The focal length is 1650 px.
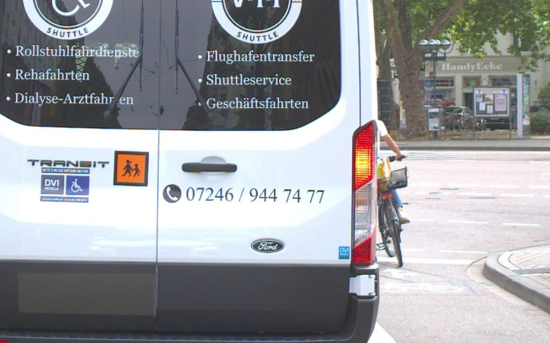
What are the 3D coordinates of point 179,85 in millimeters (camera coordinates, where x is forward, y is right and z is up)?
(7160, -415, 372)

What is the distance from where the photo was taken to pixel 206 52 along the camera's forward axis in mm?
7067

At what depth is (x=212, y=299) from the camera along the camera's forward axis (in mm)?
7070

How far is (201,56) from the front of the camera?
7107 millimetres

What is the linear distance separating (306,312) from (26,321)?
47.7 inches

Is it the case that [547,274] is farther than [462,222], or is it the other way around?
[462,222]

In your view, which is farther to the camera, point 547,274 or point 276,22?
point 547,274

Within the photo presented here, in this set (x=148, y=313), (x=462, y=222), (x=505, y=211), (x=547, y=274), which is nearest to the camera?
(x=148, y=313)

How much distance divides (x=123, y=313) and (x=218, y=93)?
1.02m

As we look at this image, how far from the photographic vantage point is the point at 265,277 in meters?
7.10

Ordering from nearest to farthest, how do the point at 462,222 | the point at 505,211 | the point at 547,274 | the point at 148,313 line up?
the point at 148,313 < the point at 547,274 < the point at 462,222 < the point at 505,211

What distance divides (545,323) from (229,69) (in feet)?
17.9

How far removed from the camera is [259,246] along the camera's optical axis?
7.06m

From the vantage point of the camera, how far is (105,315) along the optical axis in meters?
7.12

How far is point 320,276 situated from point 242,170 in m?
0.57

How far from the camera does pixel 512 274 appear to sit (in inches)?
571

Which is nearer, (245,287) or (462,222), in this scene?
(245,287)

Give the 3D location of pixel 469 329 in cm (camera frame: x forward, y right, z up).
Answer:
(1153, 135, -109)

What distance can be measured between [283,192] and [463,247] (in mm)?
11951

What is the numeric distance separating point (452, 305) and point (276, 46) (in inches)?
238

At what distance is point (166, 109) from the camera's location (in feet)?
23.3

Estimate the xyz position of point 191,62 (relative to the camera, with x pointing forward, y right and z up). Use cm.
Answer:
(714, -36, 47)

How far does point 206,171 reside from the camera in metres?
7.13
